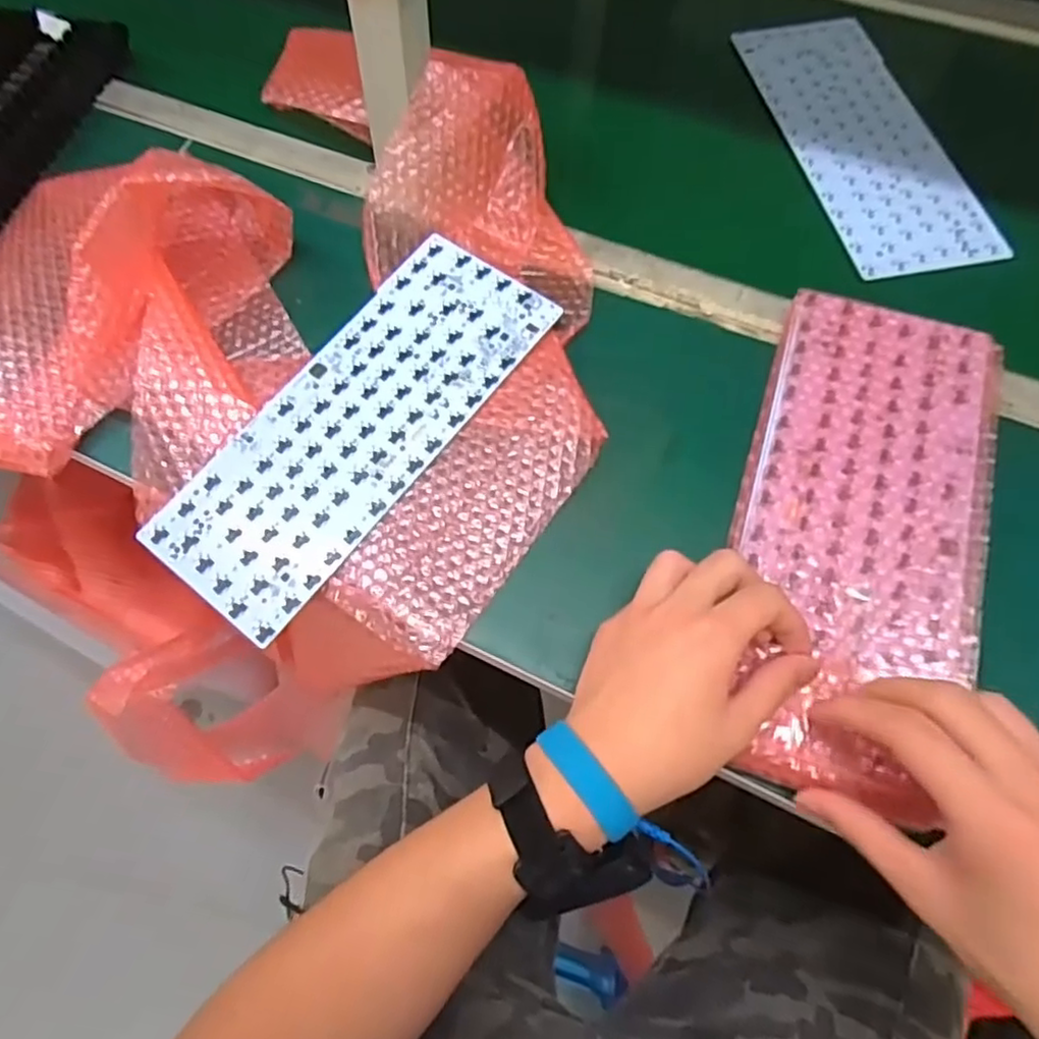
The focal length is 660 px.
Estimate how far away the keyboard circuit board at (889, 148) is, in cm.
57.6
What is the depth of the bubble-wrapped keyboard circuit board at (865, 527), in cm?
40.4
